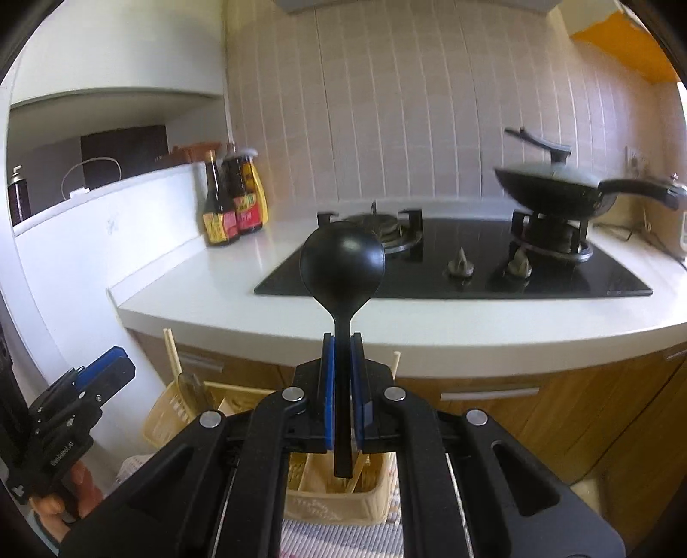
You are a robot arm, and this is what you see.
As far as I can tell, the black spoon @ column 342, row 262 is 11 cm from the camera.
The straight-line distance between the point at column 381, row 383 and the yellow slotted utensil basket @ column 339, row 502 is 9 cm.
Going straight from the point at column 174, row 418 to the point at column 450, row 173 covers 83 cm.
